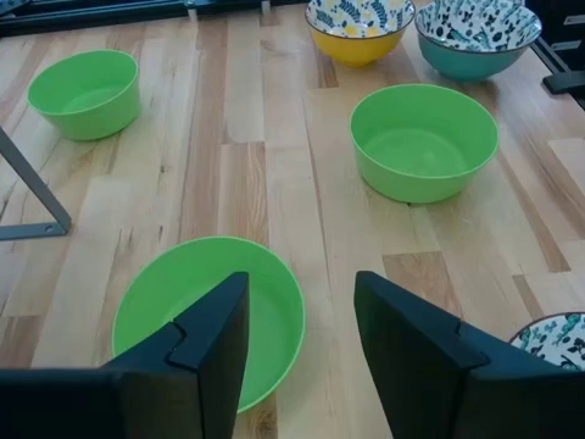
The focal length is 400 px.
### Tell me how far into the scene the bright green bowl at x=272, y=310 sits, measured from the camera.
[1] 29 cm
[2] 16 cm
1

### how far away is the point at x=7, y=131 from the camera in this shot
[1] 43 cm
[2] 25 cm
1

### Compare the depth of the point at x=127, y=190 and the point at x=558, y=276. Which is farther?
[1] the point at x=558, y=276
[2] the point at x=127, y=190
2

### What's the distance from my viewpoint to the point at x=263, y=418?
[1] 109 cm
[2] 24 cm
[3] 52 cm
2

### Which sits closer to the camera, the point at x=496, y=132 or the point at x=148, y=411, in this frame?
[1] the point at x=148, y=411
[2] the point at x=496, y=132
1

